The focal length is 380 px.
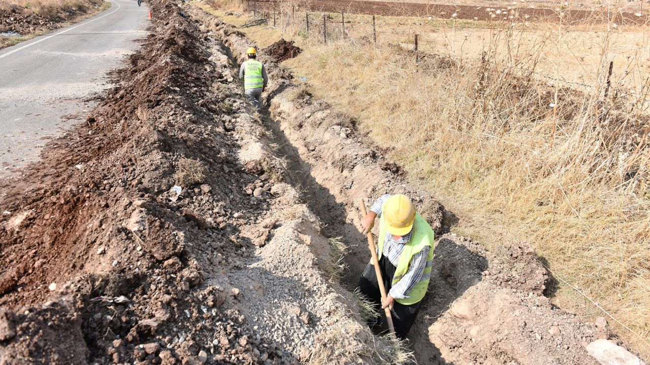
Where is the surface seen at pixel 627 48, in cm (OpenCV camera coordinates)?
(356, -158, 443)

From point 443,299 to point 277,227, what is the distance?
2.10 m

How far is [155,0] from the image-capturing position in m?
33.6

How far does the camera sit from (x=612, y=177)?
447cm

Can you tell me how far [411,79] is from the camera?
301 inches

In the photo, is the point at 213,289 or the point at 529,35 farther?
the point at 529,35

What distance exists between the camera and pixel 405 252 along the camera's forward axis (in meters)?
3.65

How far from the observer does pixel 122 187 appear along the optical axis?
13.5 ft

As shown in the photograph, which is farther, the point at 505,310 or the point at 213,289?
the point at 505,310

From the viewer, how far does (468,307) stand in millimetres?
4074

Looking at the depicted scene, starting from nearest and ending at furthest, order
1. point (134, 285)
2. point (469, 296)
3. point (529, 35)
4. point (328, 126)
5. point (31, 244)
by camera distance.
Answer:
1. point (134, 285)
2. point (31, 244)
3. point (469, 296)
4. point (529, 35)
5. point (328, 126)

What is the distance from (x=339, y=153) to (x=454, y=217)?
2380mm

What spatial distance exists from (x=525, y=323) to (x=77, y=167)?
5431mm

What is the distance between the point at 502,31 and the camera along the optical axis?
19.1 feet

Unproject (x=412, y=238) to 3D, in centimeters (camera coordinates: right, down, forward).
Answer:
(84, 54, 362)

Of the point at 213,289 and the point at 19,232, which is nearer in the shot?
the point at 213,289

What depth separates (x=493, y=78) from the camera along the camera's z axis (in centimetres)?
579

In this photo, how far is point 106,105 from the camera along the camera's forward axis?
7457 millimetres

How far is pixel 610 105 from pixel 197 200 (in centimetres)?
509

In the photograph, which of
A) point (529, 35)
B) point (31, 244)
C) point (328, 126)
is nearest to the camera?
point (31, 244)

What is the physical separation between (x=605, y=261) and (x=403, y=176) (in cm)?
276

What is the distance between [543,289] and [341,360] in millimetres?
2333

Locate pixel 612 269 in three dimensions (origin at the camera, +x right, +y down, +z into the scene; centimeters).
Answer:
(299, 90, 390)
